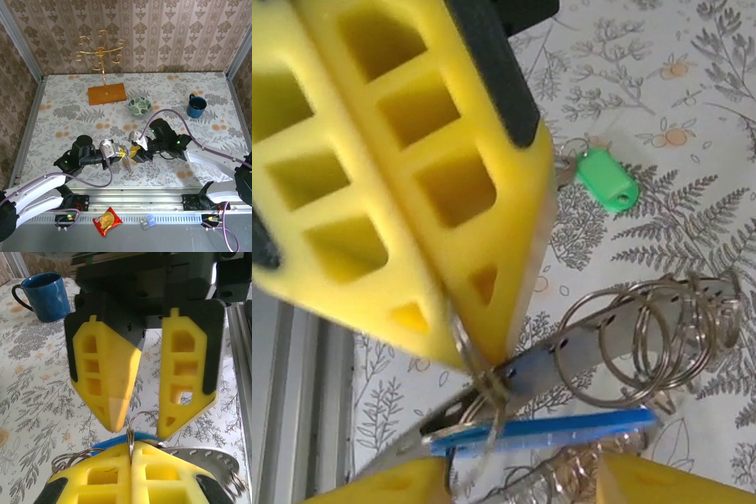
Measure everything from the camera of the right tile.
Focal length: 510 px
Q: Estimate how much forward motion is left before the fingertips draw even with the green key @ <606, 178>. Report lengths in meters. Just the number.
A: 0.214
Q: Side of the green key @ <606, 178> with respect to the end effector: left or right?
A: right
